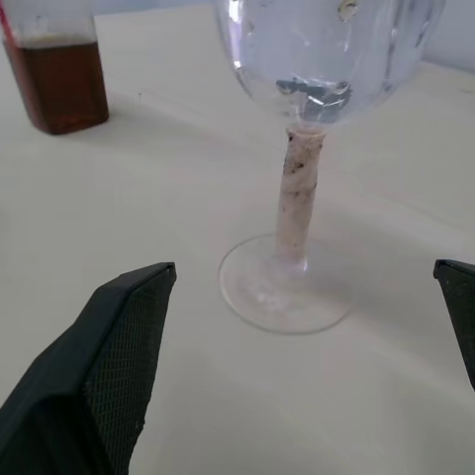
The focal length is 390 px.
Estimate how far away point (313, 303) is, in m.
0.18
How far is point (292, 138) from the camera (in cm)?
14.5
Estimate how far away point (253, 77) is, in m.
0.12
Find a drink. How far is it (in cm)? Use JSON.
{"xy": [59, 78], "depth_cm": 27.6}
